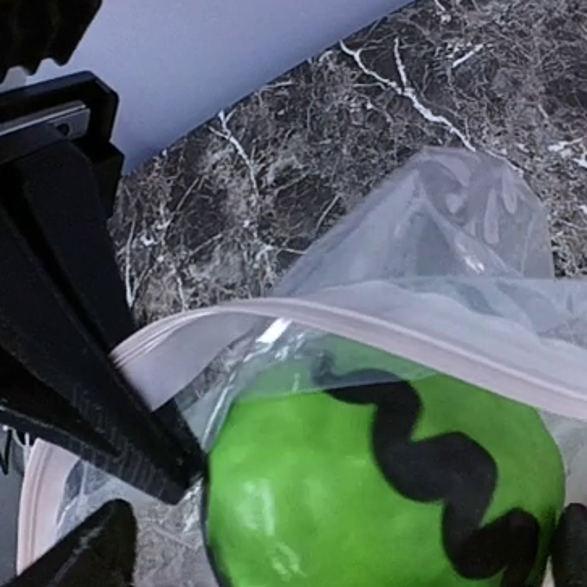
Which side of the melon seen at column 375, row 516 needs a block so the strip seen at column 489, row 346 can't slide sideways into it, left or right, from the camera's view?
right

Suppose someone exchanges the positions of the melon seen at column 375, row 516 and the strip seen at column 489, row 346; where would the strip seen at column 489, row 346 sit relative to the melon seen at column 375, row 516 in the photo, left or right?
left

